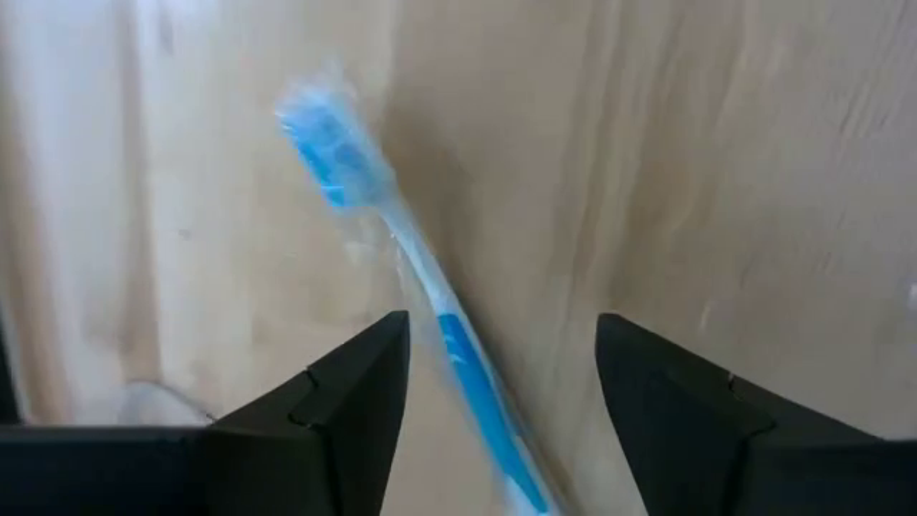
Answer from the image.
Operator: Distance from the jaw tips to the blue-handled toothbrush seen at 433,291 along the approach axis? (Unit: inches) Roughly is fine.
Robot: 1 inch
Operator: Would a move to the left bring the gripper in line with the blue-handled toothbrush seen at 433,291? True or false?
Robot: True
